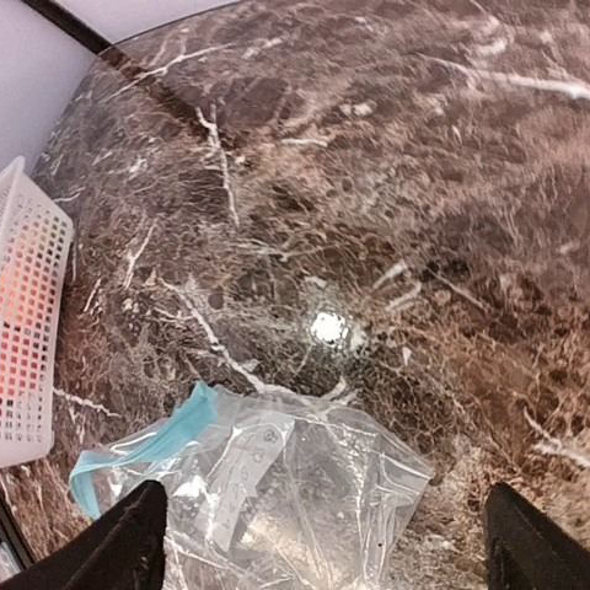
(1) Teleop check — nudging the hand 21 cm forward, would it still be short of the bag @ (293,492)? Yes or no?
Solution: no
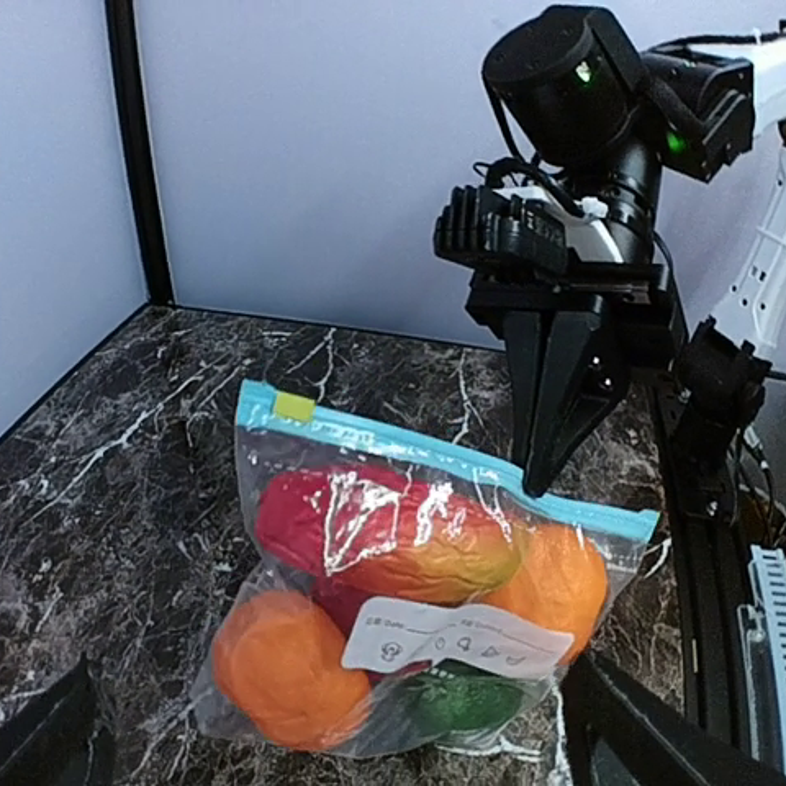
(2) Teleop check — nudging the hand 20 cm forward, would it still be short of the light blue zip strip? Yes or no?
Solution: no
